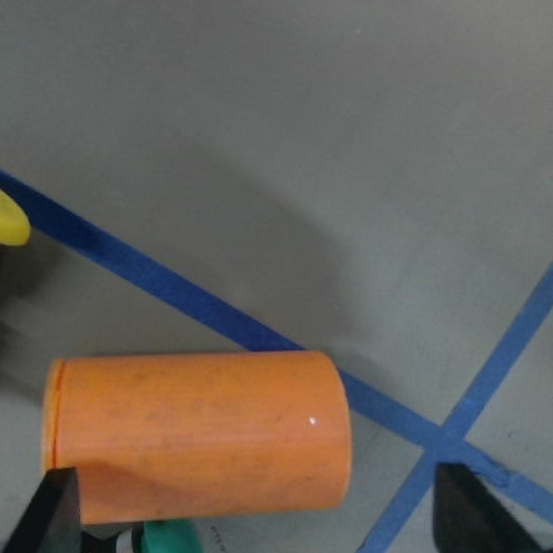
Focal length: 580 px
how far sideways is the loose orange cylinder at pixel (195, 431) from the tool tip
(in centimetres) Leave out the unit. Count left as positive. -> +1.5
